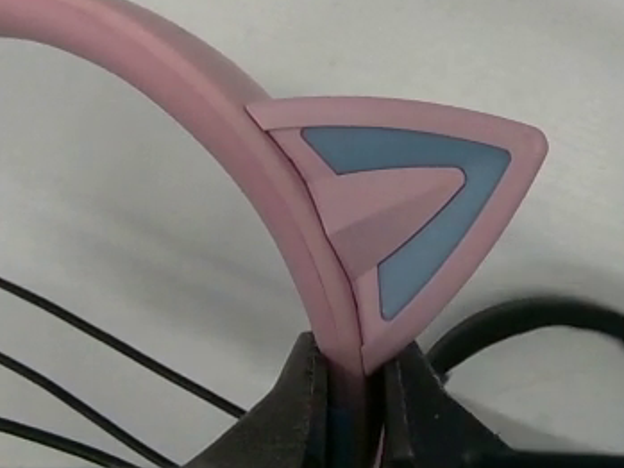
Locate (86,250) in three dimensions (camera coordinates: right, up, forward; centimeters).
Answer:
(-11.7, -0.9, 37.7)

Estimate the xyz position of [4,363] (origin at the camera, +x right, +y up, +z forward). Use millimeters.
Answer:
(-164, -69, 387)

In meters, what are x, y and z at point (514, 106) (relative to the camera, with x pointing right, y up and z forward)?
(0.098, 0.062, 0.336)

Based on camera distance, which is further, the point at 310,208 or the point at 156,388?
the point at 156,388

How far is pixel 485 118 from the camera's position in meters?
0.119

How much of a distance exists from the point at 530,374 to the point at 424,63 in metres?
0.163

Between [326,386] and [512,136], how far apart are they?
0.053 metres

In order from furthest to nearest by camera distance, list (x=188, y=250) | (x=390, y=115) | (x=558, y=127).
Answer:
(x=188, y=250) → (x=558, y=127) → (x=390, y=115)

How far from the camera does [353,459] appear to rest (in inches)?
5.30

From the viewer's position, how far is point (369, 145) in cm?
12.3

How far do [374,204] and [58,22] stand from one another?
0.213ft

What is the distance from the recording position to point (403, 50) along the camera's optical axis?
0.342m

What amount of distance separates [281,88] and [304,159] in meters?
0.236

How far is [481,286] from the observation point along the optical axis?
347mm

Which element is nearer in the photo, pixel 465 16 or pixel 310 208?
pixel 310 208

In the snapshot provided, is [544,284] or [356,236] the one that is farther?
[544,284]

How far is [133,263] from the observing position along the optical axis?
373mm

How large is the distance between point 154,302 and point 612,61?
0.259 metres

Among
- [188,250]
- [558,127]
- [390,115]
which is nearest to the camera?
[390,115]

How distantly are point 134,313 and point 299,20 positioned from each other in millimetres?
173

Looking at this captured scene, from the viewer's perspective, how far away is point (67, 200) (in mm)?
375

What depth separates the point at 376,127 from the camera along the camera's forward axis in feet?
0.400

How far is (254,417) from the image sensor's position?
0.097m
